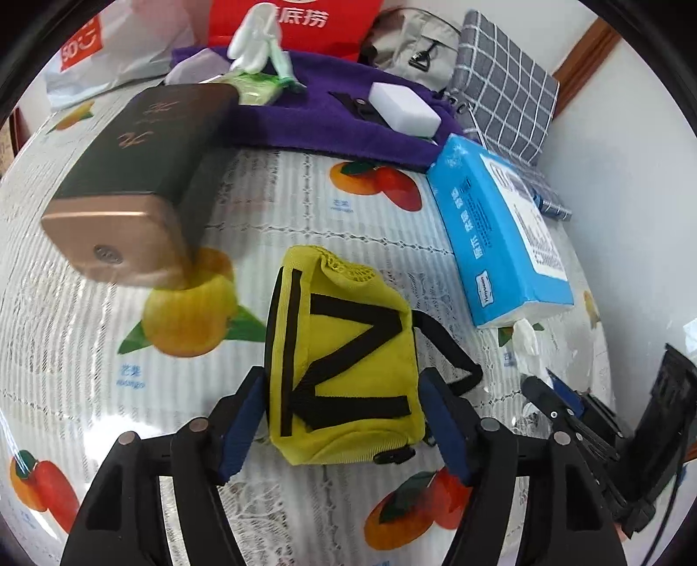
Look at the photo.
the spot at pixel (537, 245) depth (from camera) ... 6.1 in
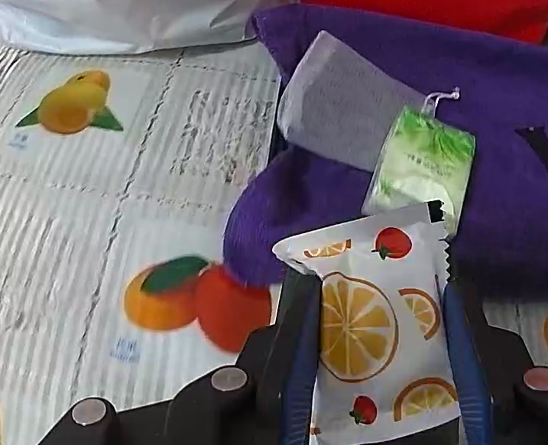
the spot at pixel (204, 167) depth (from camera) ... 11.8 in
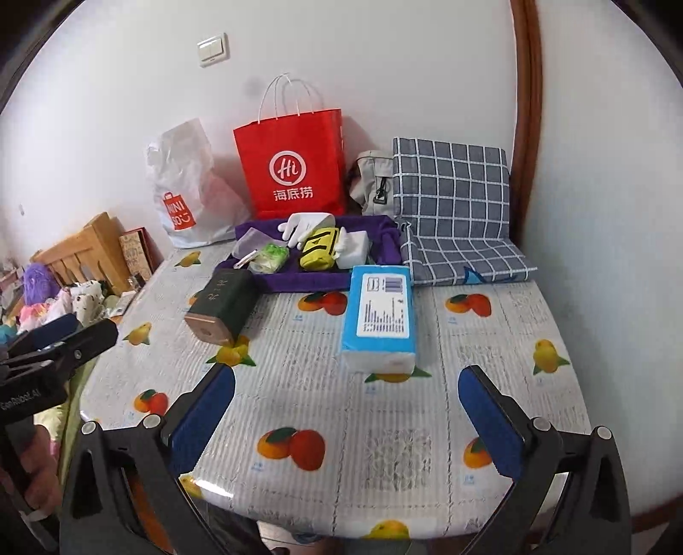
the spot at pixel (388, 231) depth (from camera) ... 20.2 in
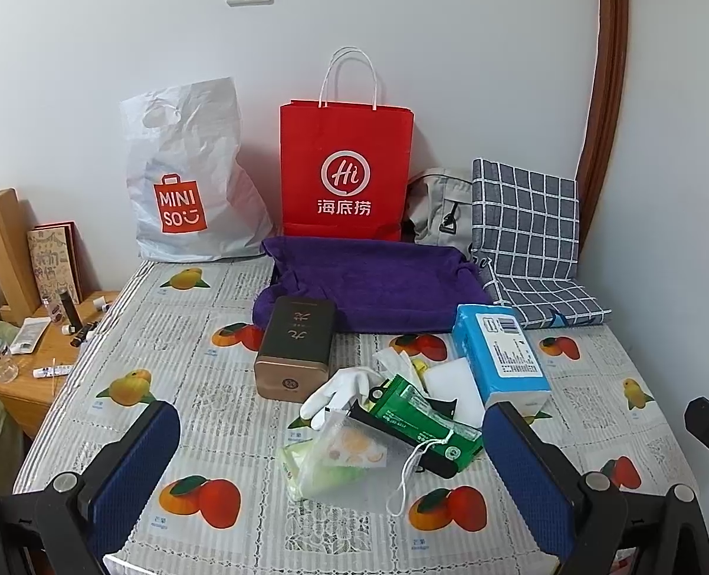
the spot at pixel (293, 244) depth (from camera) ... 25.2 in
